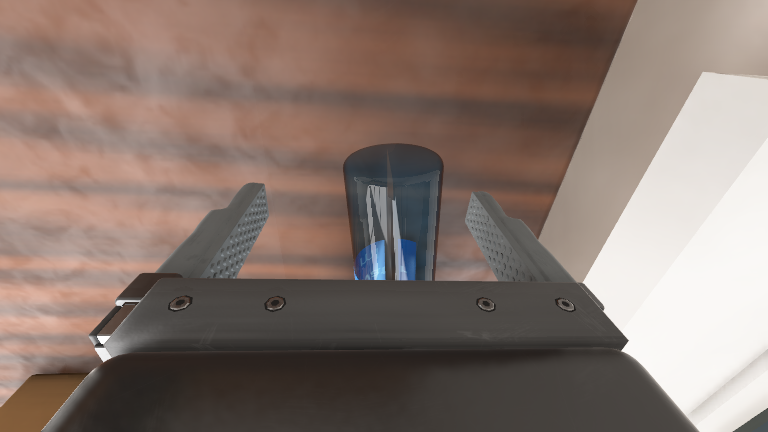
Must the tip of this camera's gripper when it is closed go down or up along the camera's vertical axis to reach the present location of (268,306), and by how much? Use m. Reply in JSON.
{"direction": "down", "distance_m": 0.028}

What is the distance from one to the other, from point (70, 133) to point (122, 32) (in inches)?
3.30

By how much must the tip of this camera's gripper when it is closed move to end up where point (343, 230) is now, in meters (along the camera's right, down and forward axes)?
(-0.028, 0.020, 0.096)

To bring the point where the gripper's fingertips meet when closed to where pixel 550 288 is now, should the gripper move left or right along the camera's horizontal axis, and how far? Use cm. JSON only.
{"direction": "right", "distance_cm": 5.2}

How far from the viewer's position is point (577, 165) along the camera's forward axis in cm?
58.0

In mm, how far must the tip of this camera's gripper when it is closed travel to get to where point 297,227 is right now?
115

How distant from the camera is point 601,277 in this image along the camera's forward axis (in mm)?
252

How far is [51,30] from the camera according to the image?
0.563ft

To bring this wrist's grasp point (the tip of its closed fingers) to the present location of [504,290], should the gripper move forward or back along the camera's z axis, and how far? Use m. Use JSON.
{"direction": "back", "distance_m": 0.086}

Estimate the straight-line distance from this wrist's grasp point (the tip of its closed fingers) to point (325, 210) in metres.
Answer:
0.094

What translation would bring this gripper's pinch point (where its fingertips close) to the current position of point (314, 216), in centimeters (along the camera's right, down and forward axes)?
(-5.1, 0.7, 8.7)

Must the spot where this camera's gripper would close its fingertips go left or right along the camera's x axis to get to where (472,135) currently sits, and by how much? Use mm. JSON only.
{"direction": "right", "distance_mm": 74}

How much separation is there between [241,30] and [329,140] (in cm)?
8.2

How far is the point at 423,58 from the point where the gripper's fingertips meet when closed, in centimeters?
10.5

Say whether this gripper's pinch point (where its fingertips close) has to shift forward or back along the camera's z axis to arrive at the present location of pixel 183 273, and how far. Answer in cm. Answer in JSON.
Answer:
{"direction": "back", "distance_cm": 7.2}

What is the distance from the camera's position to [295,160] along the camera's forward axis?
223mm

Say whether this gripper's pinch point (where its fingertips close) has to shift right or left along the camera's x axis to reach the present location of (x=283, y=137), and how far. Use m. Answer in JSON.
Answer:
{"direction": "left", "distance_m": 0.065}

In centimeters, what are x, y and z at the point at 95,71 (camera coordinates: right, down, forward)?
(-17.9, -9.0, 18.4)

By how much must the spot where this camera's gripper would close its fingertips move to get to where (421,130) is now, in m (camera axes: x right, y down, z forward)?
(0.035, -0.056, 0.054)

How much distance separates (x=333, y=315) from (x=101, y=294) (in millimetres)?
336
